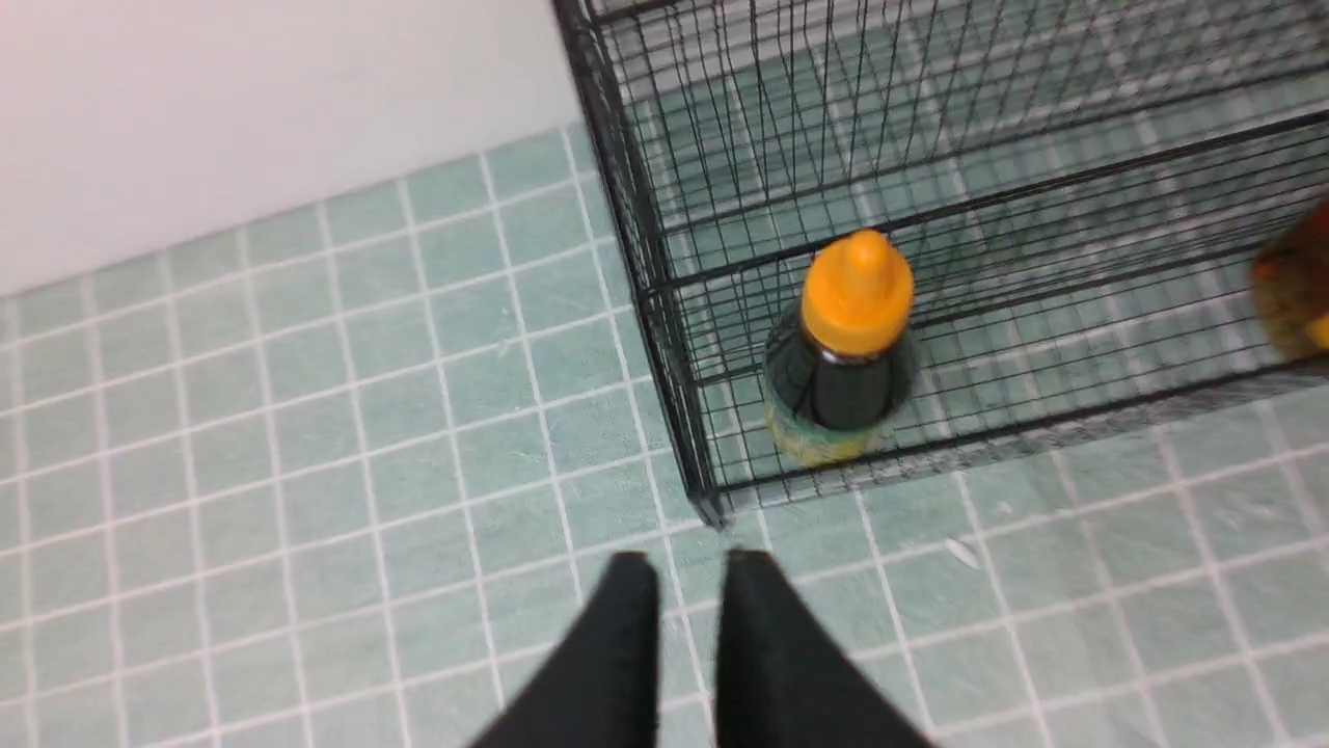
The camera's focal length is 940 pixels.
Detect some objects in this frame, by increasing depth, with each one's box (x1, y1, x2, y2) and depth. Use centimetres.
bottle with orange cap: [762, 230, 917, 466]; 29.2 cm
black wire rack: [554, 0, 1329, 525]; 49.7 cm

